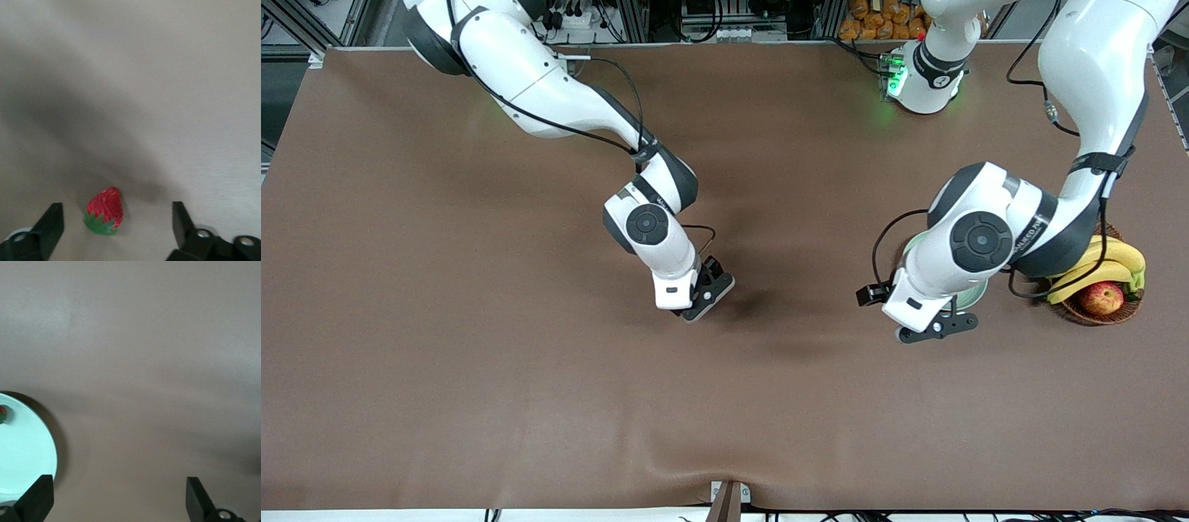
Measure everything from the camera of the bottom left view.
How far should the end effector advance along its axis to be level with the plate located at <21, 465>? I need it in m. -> Close to 0.201 meters.
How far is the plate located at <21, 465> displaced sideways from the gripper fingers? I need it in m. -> 0.176 meters left, approximately.
